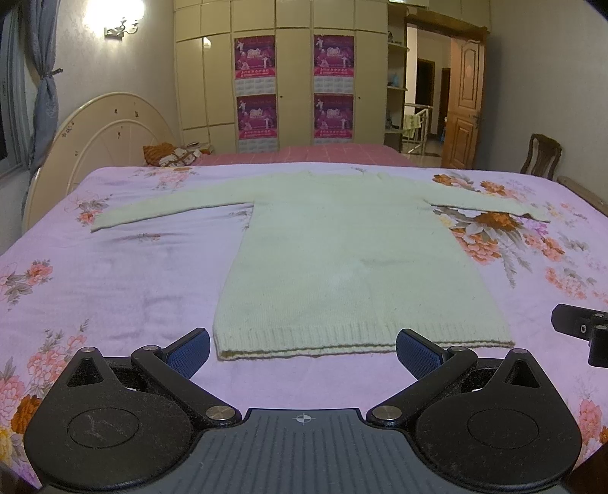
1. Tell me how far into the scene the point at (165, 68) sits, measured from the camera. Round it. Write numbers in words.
One hundred eighty-eight centimetres
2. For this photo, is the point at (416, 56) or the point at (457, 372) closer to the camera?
The point at (457, 372)
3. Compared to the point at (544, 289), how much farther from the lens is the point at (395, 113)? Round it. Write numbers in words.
Two hundred forty-three centimetres
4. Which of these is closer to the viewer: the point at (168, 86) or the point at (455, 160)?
The point at (168, 86)
